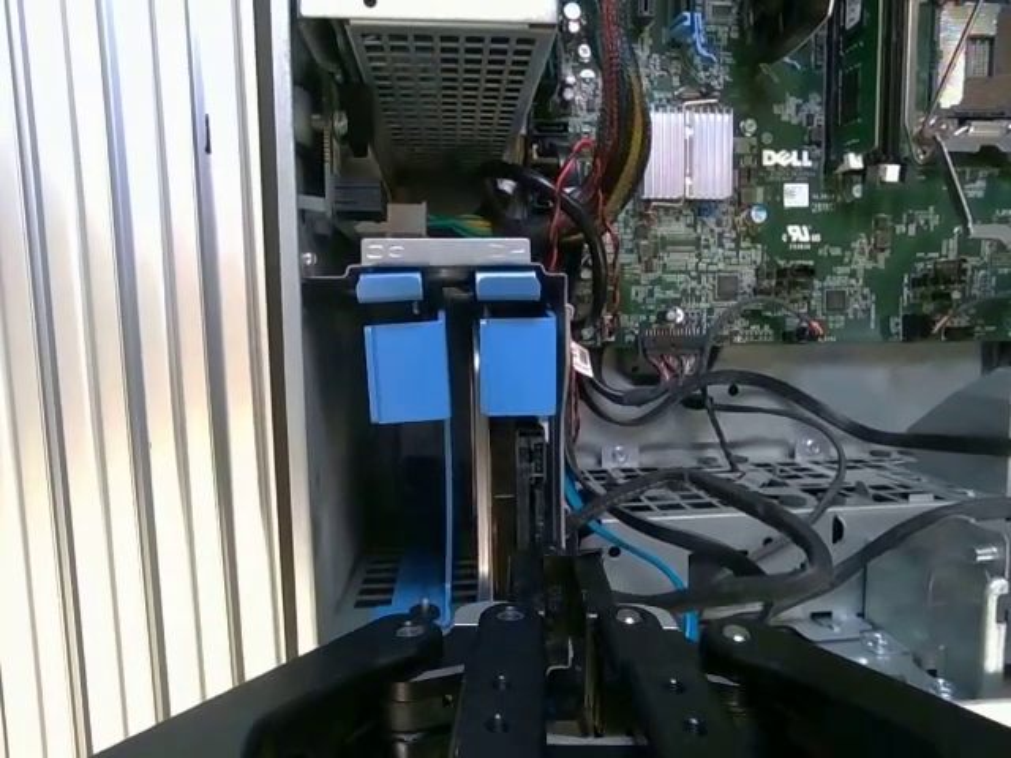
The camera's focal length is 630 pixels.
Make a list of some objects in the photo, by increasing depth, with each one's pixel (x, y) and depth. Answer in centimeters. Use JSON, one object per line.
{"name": "silver heat sink", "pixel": [452, 82], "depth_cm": 18.4}
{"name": "black cable", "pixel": [988, 509], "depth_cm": 20.8}
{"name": "black cable", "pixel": [528, 179], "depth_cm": 22.2}
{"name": "black cable", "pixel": [722, 555], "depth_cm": 23.7}
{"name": "black cable", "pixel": [828, 499], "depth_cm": 24.1}
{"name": "silver heat sink", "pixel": [692, 149], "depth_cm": 29.5}
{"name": "black cable", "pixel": [637, 397], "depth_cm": 30.3}
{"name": "black cable", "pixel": [735, 310], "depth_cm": 30.6}
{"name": "black cable", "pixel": [590, 398], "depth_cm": 31.2}
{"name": "green motherboard", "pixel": [868, 256], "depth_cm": 31.5}

